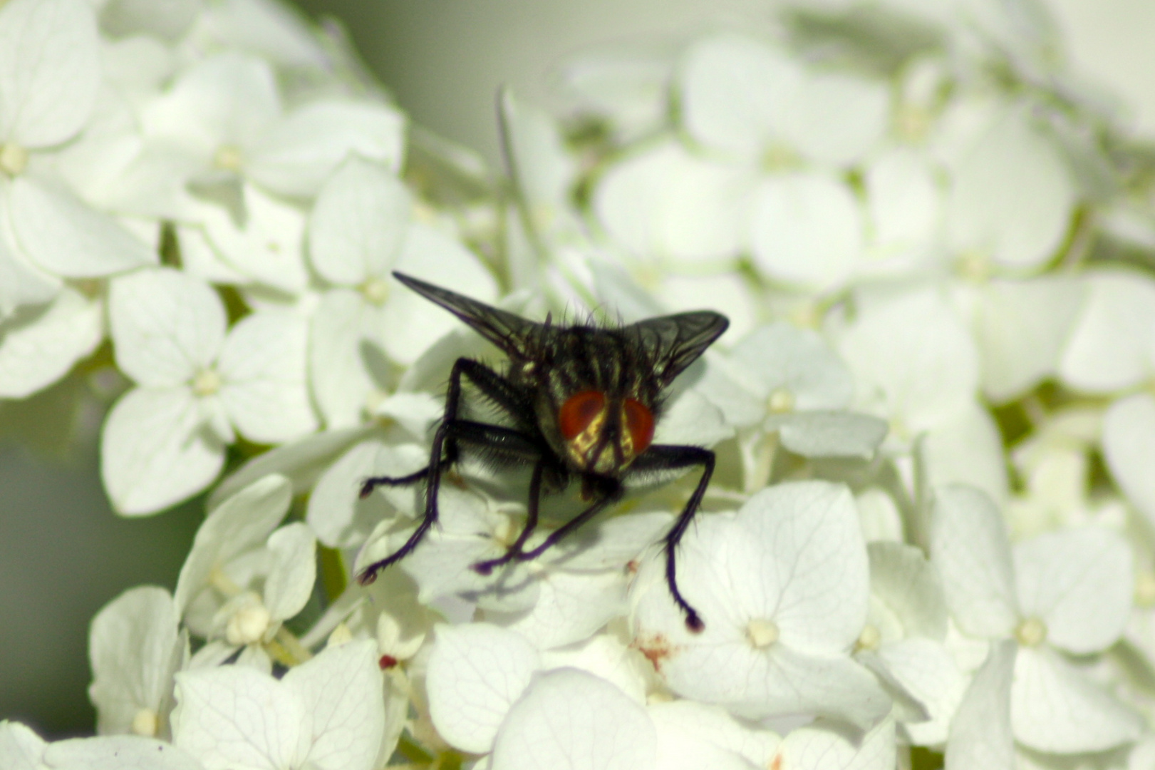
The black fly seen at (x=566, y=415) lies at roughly 56 millimeters from the camera.
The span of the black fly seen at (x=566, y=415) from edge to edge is 15 millimeters.
